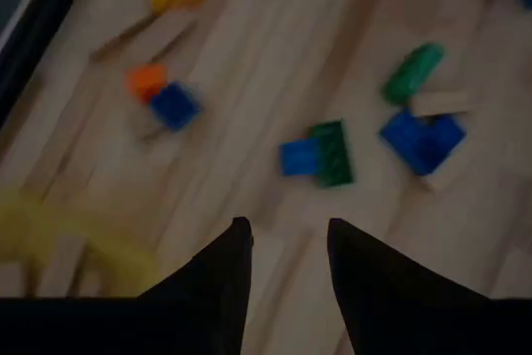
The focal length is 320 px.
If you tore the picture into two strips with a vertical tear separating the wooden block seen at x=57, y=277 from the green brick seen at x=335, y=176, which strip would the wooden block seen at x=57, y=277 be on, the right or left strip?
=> Left.
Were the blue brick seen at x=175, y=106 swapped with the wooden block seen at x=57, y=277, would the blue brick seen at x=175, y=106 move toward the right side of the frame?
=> No.
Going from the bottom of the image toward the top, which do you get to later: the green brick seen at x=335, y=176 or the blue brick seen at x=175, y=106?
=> The blue brick.
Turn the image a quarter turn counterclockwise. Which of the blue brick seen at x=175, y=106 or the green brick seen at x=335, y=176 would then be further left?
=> The blue brick.
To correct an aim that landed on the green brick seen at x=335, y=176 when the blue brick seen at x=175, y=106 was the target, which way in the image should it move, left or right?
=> Left.
